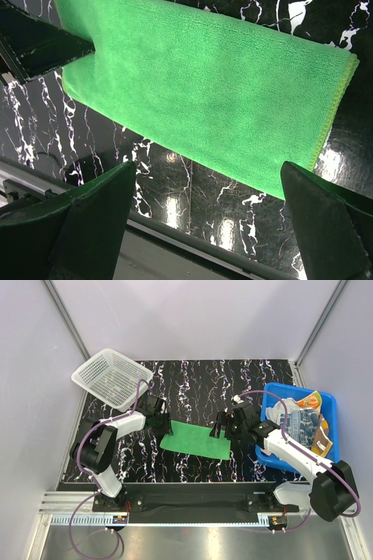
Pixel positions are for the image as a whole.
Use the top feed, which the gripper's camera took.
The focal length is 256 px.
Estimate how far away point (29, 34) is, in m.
0.236
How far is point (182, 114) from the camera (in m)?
0.255
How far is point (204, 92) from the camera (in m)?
0.235
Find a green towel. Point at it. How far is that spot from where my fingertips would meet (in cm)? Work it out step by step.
Where the fingertips would meet: at (207, 167), depth ≈ 14.9 cm
Green towel: at (208, 86), depth ≈ 23.2 cm
Forward = object depth − fingertip depth = 23.2 − 14.9 = 8.3 cm
Right of the fingertips ≈ 0.0 cm
Down from the fingertips ≈ -6.3 cm
Total distance = √(forward² + right² + down²) = √(8.3² + 0.0² + (-6.3)²) = 10.4 cm
